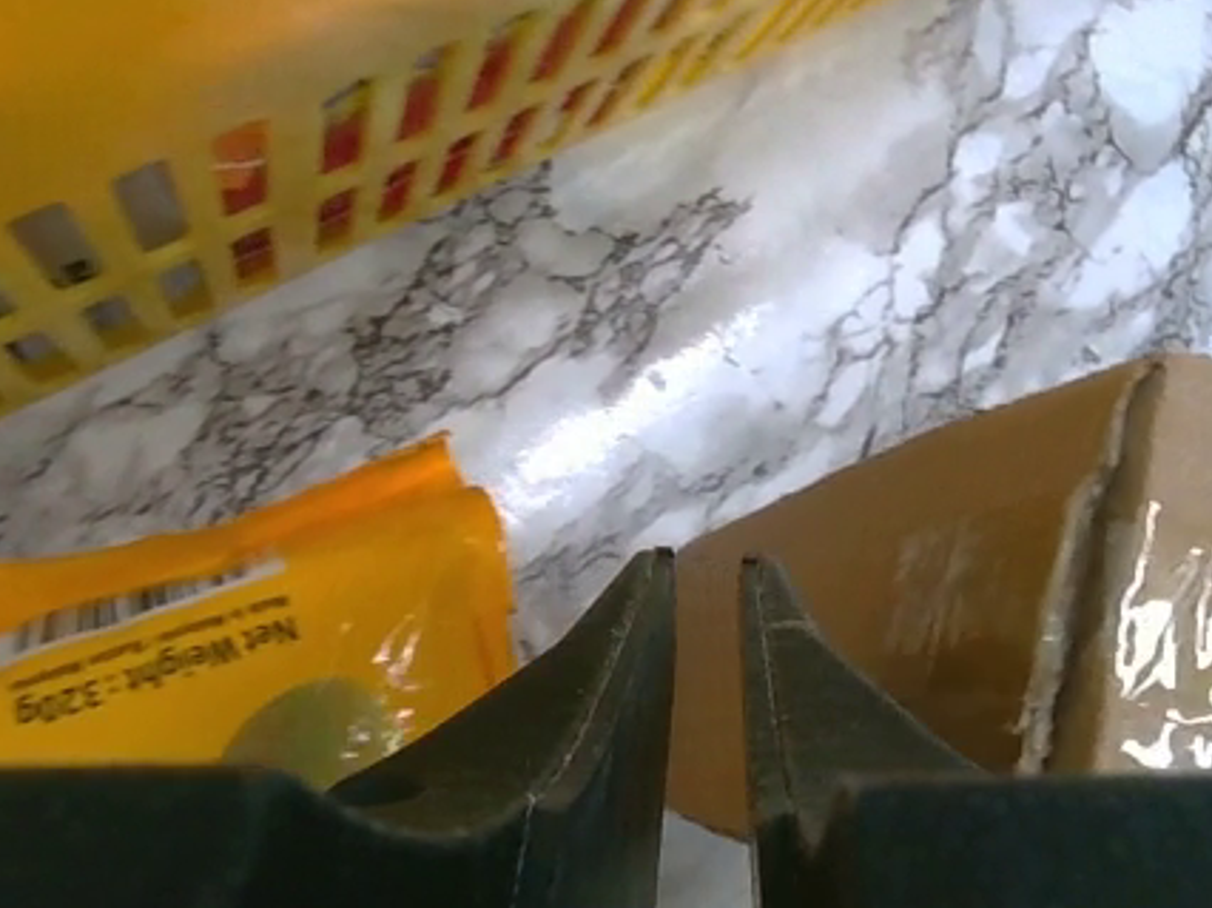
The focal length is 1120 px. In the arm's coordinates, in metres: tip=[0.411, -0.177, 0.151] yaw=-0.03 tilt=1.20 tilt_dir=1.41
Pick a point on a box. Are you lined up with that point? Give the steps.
Box: at (1139, 567)
Where the gripper would land if it went straight down: (548, 673)
Error right in the image ≈ 0.023 m
Error up in the image ≈ -0.007 m (as if seen from straight overhead; perspective puts the point's pixel above the landing spot)
Image right, in the arm's axes = (cos(yaw), sin(yaw)) = (cos(-0.03), sin(-0.03)) = (1.000, -0.030)
Image up, in the arm's axes = (-sin(yaw), cos(yaw)) = (0.030, 1.000)
Move = error right × image right + error up × image up = 0.023 × (1.000, -0.030) + (-0.007) × (0.030, 1.000) = (0.023, -0.008) m
New position = tip + move = (0.411, -0.177) + (0.023, -0.008) = (0.434, -0.185) m
Distance to move = √(0.023² + (-0.008)²) = 0.024 m
Lined up (within 0.02 m)? 0.024 ≥ 0.02, so no
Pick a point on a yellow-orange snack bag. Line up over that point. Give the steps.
Yellow-orange snack bag: at (300, 639)
Where the gripper would land if it went straight down: (548, 673)
Error right in the image ≈ -0.053 m
Error up in the image ≈ -0.003 m
Image right, in the arm's axes = (cos(yaw), sin(yaw)) = (cos(-0.03), sin(-0.03)) = (1.000, -0.030)
Image up, in the arm's axes = (-sin(yaw), cos(yaw)) = (0.030, 1.000)
Move = error right × image right + error up × image up = -0.053 × (1.000, -0.030) + (-0.003) × (0.030, 1.000) = (-0.053, -0.001) m
New position = tip + move = (0.411, -0.177) + (-0.053, -0.001) = (0.358, -0.178) m
Distance to move = √((-0.053)² + (-0.001)²) = 0.053 m
Lined up before moving (within 0.02 m)? 0.053 ≥ 0.02, so no
